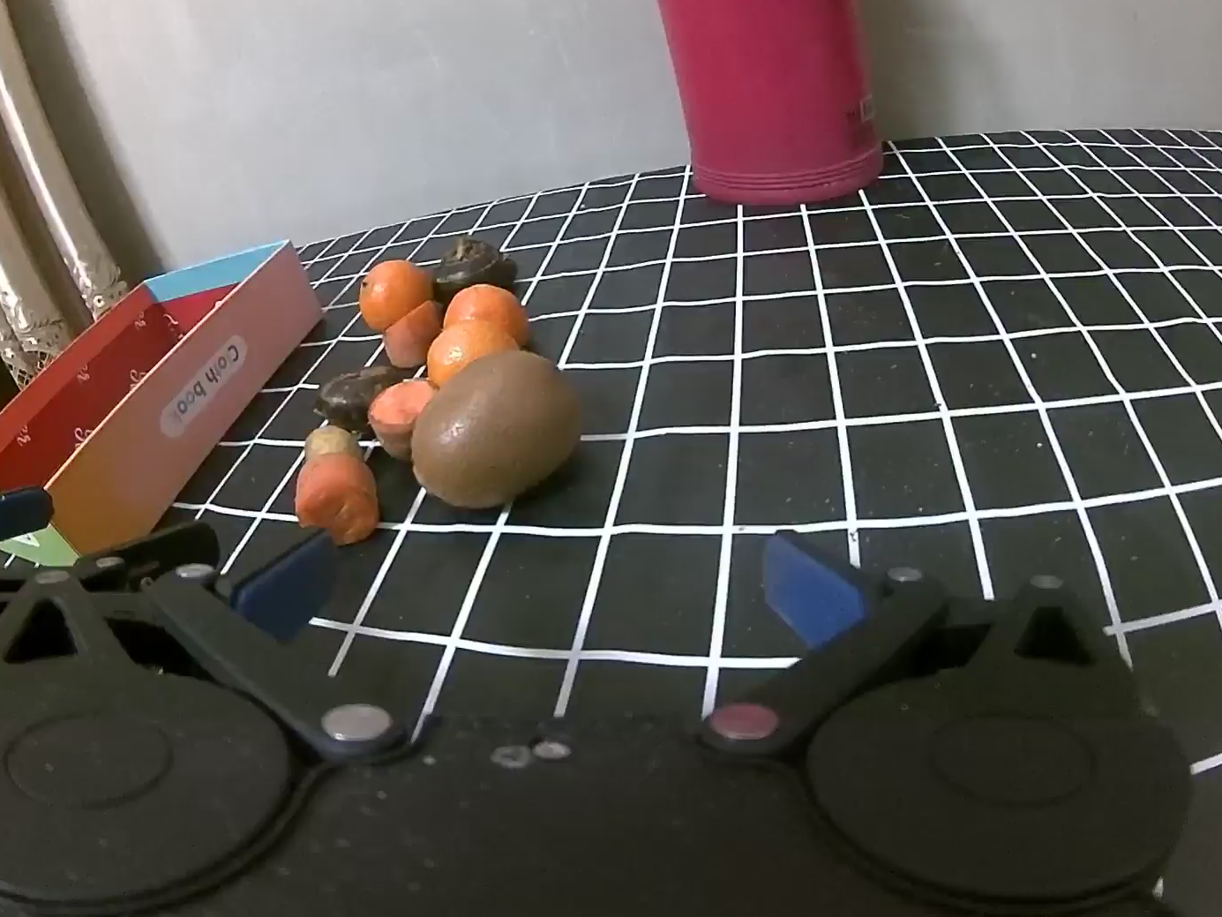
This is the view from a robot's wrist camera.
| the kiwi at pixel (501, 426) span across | 60 mm. |
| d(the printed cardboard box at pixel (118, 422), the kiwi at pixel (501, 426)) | 191 mm. |
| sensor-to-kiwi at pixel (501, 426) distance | 208 mm. |
